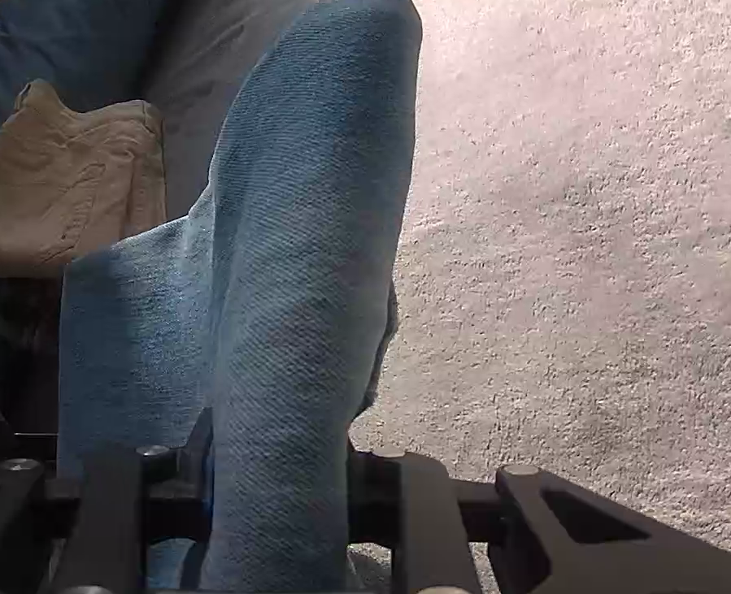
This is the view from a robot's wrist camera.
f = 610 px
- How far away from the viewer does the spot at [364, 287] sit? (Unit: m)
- 0.110 metres
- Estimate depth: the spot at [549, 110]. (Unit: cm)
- 33.5 centimetres
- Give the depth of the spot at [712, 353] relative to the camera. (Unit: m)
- 0.236 metres
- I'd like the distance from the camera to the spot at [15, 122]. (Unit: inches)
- 20.7 inches
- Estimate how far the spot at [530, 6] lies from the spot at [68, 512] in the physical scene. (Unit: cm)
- 40.5 centimetres
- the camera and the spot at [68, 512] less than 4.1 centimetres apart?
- no
